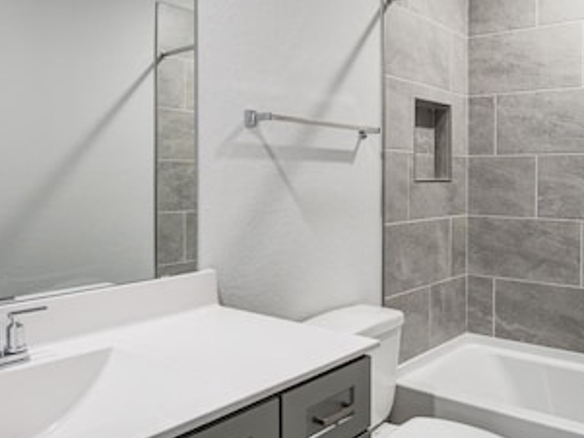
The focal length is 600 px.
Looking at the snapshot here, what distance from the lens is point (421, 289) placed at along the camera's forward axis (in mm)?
2682

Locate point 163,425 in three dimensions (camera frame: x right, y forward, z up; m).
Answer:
(-0.19, 0.91, -0.30)

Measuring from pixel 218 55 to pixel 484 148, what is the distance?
173 cm

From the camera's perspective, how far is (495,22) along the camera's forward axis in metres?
2.86

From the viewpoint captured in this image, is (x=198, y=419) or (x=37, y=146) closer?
(x=198, y=419)

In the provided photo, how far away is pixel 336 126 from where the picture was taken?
6.72 ft

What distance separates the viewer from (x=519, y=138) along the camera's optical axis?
2.83 m

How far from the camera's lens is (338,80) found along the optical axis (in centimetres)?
218

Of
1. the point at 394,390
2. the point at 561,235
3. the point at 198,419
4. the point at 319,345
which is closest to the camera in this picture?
the point at 198,419

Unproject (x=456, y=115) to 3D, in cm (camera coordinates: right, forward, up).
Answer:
(81, 289, 52)

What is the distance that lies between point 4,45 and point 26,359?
0.66m

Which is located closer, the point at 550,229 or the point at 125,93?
the point at 125,93

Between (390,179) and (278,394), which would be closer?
(278,394)

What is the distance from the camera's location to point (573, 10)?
2.64 meters

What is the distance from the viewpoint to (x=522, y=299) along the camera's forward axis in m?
2.87

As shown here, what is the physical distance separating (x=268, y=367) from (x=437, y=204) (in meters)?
1.80

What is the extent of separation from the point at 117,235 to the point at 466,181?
2.00 m

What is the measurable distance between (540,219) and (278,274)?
1495mm

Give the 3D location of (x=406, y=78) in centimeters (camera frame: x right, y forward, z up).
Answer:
(50, 254, 61)

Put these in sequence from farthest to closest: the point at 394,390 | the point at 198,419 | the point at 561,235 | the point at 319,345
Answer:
1. the point at 561,235
2. the point at 394,390
3. the point at 319,345
4. the point at 198,419

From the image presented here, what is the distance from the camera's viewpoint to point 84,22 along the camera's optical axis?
1424 millimetres

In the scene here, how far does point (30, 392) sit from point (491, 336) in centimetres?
236

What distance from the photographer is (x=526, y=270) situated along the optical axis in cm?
285
